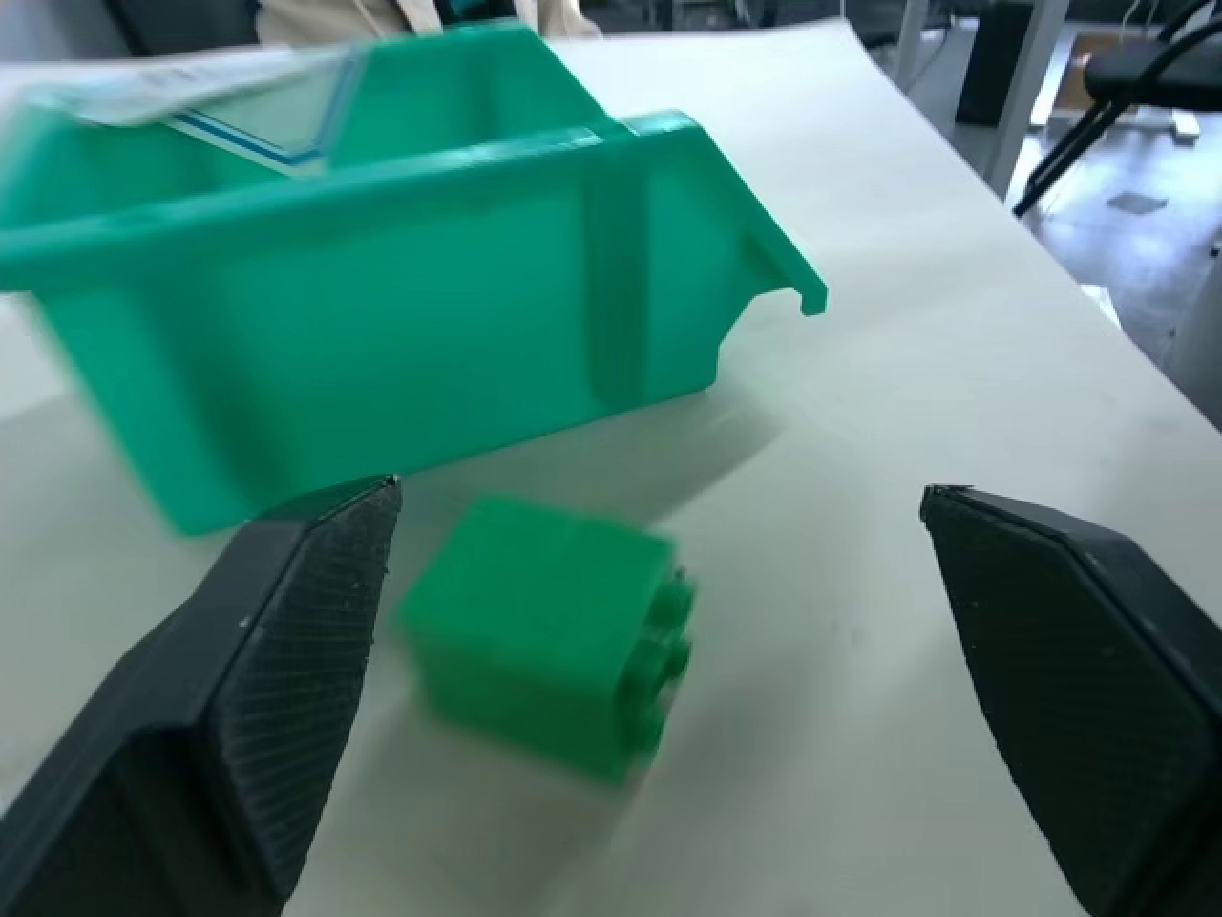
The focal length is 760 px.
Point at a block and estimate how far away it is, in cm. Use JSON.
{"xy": [545, 633], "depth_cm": 12.9}
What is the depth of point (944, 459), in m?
0.213
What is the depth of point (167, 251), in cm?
15.2
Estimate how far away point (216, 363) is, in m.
0.171
